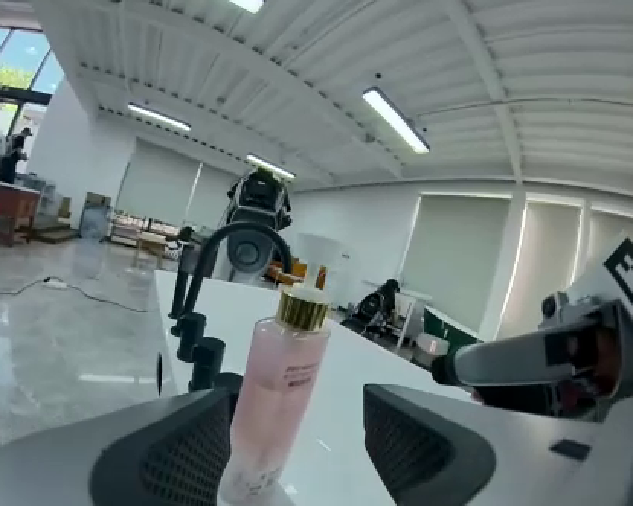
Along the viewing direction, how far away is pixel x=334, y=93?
about 250.8 centimeters

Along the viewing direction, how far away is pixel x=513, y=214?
about 260.0 centimeters

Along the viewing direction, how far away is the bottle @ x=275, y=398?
about 14.7 centimeters

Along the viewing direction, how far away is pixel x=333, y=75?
about 221.1 centimeters

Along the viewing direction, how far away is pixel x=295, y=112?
about 308.2 centimeters

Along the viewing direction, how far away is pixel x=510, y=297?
about 252.7 centimeters

